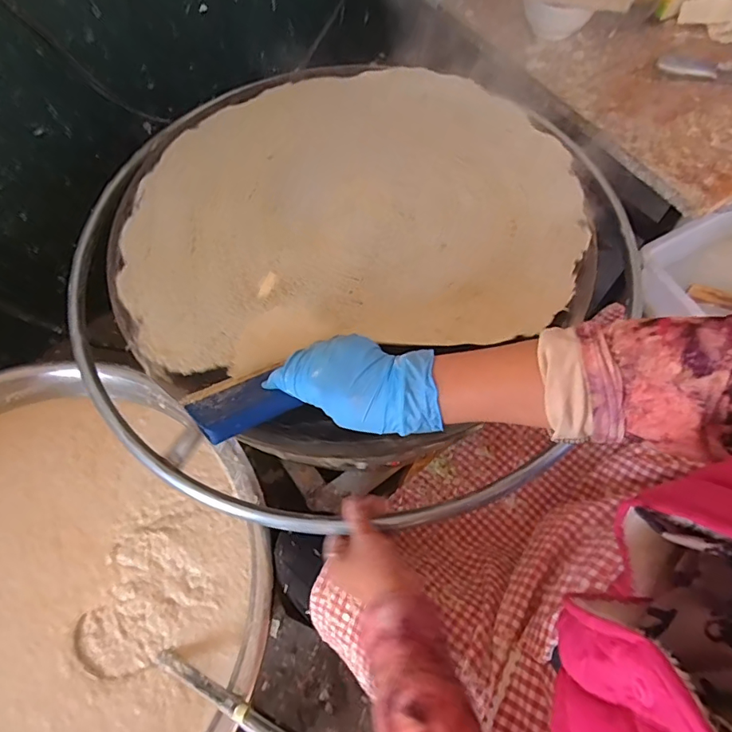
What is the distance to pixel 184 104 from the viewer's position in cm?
97.0

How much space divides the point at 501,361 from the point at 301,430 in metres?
0.22

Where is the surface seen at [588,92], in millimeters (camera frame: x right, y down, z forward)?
(329, -404, 728)

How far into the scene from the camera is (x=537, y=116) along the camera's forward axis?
752 millimetres

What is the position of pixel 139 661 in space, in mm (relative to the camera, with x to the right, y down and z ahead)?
(-280, 365, 609)

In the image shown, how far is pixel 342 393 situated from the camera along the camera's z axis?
0.38m

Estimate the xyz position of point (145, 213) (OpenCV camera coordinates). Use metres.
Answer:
(-0.278, -0.193, 0.622)

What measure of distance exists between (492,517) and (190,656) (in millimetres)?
407

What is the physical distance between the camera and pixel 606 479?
0.54 metres

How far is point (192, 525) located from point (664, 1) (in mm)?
1069

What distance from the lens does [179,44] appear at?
2.958ft

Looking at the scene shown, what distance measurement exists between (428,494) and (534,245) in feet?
1.06

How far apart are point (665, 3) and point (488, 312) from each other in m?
0.68

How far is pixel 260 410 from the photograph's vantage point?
41.4 cm

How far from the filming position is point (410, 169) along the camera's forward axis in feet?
2.10

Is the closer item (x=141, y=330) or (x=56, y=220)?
(x=141, y=330)

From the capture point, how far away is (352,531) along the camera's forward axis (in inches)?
18.79

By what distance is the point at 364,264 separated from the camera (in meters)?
0.58

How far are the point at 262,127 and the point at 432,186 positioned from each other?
253 mm

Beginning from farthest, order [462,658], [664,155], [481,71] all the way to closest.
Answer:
1. [481,71]
2. [664,155]
3. [462,658]

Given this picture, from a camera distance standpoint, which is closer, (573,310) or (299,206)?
(573,310)

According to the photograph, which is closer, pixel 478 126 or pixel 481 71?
pixel 478 126

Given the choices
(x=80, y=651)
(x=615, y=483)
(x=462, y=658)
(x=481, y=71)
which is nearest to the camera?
(x=462, y=658)
